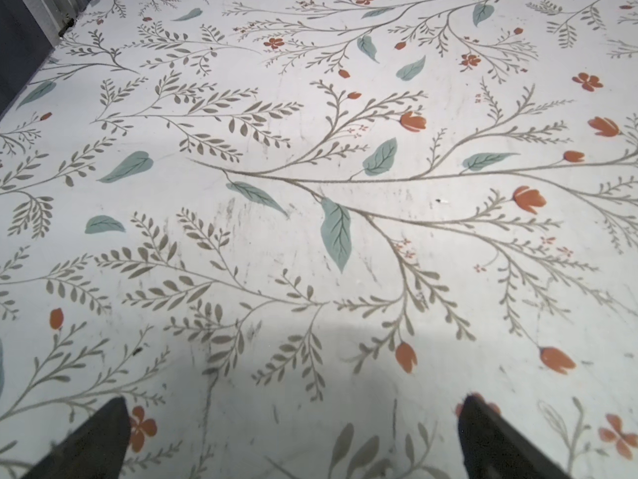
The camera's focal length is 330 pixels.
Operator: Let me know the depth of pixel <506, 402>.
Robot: approximately 13.1 centimetres
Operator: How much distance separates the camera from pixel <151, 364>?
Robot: approximately 13.7 centimetres
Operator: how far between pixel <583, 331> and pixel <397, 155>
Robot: approximately 11.2 centimetres
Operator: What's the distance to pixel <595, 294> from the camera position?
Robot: approximately 15.2 centimetres
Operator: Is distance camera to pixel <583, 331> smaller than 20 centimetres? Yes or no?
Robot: yes
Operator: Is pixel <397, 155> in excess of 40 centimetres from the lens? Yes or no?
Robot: no
